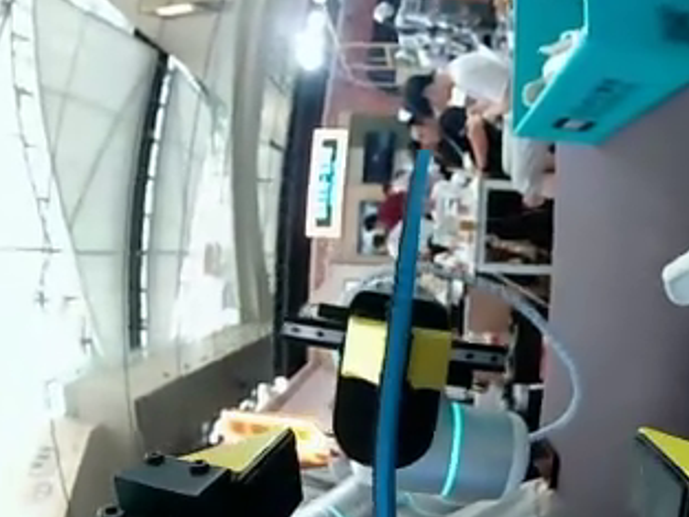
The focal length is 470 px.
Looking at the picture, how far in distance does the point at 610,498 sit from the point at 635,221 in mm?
391

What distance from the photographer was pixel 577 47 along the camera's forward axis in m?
0.357

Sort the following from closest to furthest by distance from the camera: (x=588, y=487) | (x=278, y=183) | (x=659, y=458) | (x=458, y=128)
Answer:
1. (x=659, y=458)
2. (x=588, y=487)
3. (x=458, y=128)
4. (x=278, y=183)

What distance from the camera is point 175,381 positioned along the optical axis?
6.095 m

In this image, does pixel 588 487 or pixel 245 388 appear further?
pixel 245 388

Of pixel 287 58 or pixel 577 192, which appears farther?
pixel 287 58

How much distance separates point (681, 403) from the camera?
1.188 feet

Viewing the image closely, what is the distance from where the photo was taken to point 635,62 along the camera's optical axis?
354mm

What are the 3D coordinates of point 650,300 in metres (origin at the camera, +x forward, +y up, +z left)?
(0.454, -0.049, -0.353)

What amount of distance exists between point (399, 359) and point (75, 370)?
236.34 inches

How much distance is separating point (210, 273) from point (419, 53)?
443.1 centimetres

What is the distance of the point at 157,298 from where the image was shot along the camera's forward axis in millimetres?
6329

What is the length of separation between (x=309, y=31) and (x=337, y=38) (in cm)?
45.5

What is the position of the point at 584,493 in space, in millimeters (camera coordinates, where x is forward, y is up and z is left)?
(598, -383, -362)

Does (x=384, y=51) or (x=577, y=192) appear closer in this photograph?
(x=577, y=192)

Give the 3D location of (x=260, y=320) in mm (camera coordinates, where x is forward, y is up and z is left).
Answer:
(7721, -1013, 1437)

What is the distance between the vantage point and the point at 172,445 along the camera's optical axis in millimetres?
5865

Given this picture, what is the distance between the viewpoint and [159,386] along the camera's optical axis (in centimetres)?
599.2

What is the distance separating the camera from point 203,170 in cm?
672.5

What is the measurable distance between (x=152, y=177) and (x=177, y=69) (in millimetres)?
1592

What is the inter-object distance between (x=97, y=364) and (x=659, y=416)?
6176 millimetres

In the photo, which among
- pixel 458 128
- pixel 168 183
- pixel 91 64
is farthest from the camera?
pixel 168 183

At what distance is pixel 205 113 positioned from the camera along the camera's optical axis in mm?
6462
